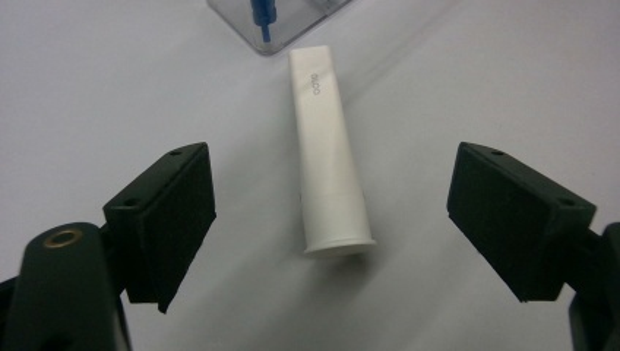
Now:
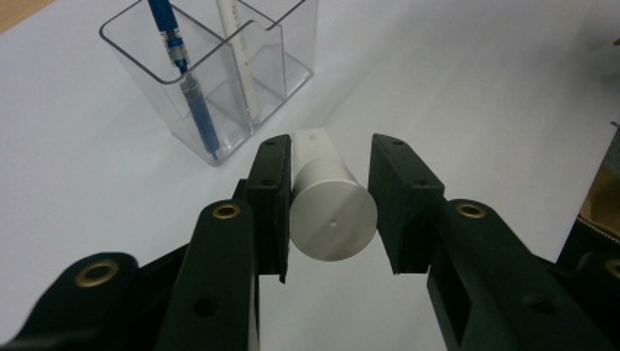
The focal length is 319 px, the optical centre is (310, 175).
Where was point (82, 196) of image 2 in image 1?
[73, 72]
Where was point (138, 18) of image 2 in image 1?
out of view
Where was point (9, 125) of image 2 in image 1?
out of view
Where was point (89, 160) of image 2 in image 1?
[92, 26]
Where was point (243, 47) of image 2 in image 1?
out of view
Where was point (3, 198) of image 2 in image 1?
out of view
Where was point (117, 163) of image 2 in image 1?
[128, 35]
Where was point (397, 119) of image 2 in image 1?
[560, 23]
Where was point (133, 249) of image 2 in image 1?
[128, 154]
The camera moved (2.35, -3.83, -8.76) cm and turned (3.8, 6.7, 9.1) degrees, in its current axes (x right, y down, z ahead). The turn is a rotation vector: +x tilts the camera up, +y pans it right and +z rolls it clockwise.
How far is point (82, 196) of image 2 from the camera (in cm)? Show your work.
Match in image 1: (73, 72)
Lens distortion: small
With the camera's turn undone = (73, 72) rotated by (-3.8, -6.7, -9.1) degrees = (1, 130)
Shift in x = 1 - 82 = -81 px
Pixels from centre = 1 - 310 = -309 px
Depth = (focal length · move right - pixels from centre · move ahead) / shift = (319 · 2.35 - (-309) · (-8.76)) / (-81) = (749.65 - 2706.84) / (-81) = -1957.19 / (-81) = 24.2 cm
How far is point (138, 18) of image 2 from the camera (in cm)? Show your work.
Match in image 1: out of view, so can't triangulate
Estimated depth ≈ 18.8 cm
